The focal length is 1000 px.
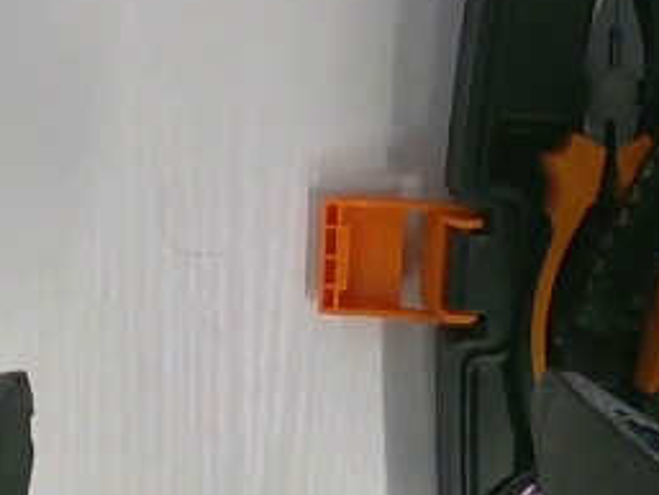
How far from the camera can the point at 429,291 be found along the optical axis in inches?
11.93

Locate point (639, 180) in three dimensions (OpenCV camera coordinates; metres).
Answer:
(0.088, -0.019, 0.288)

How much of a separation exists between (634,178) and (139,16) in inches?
5.93

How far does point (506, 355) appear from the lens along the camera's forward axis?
29.9cm

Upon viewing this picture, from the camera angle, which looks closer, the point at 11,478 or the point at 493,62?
the point at 11,478

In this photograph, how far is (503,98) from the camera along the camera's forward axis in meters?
0.288

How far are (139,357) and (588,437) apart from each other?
206 mm

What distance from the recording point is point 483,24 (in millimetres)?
278

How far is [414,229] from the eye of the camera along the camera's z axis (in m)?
0.311

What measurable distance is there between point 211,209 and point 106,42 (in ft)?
0.190

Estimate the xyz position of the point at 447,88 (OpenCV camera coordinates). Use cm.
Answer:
(3.6, -4.9, 31.1)

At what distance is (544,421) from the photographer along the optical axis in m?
0.144

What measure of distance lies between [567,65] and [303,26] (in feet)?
0.255

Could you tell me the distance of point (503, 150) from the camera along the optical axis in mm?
291

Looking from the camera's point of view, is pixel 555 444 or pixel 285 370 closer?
pixel 555 444

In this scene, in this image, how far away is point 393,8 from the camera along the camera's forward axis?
30.4 cm

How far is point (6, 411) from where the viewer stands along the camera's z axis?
13.4cm

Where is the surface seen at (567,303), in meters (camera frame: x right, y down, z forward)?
(0.071, 0.017, 0.302)

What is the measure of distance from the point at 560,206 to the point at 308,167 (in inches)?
2.98

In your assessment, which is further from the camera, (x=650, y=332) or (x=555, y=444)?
(x=650, y=332)

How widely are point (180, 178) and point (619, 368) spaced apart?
14.8 cm
